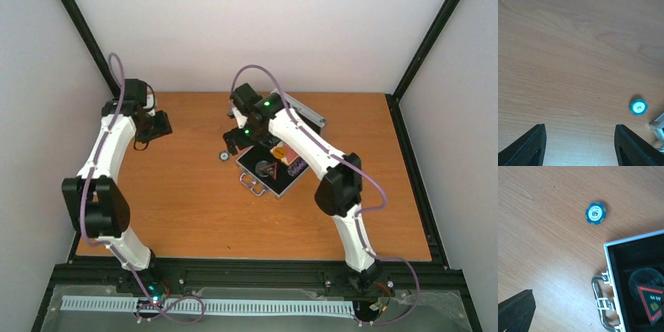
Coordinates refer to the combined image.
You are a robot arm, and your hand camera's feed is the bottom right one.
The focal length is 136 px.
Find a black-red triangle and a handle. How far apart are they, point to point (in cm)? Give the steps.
Black-red triangle: pixel (651, 302), depth: about 22.2 cm
Handle: pixel (605, 304), depth: about 23.8 cm
Gap in the image plane: about 7.6 cm
Depth gap = 23.8 - 22.2 = 1.6 cm
Total distance = sqrt(gap in the image plane^2 + depth gap^2) = sqrt(7.6^2 + 1.6^2) = 7.8 cm
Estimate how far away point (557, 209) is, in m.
0.255
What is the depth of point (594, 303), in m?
0.258
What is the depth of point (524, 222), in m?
0.267
